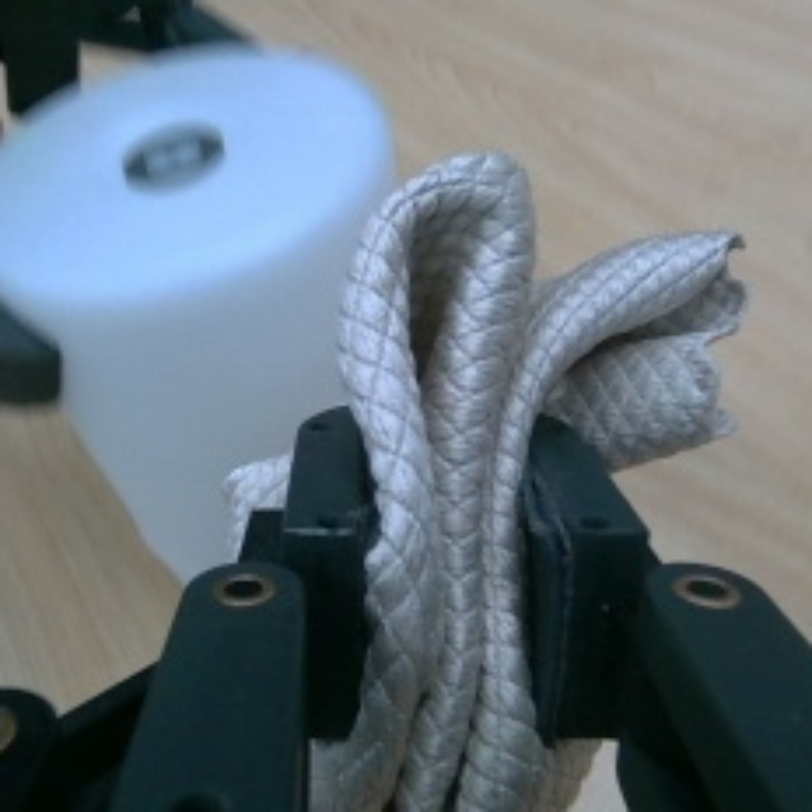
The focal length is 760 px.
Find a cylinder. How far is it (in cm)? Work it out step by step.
Location: (162, 264)
Edge pixels: (63, 377), (390, 173)
Span in the image = sqrt((390 - 63)^2 + (377 - 173)^2) = 385 px
Physical span: about 6.6 cm
Distance = focal length * physical span / span in the image = 760 * 6.6 / 385 = 13.0 cm
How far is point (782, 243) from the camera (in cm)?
27.4
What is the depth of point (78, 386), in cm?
13.2
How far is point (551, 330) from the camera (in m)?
0.09
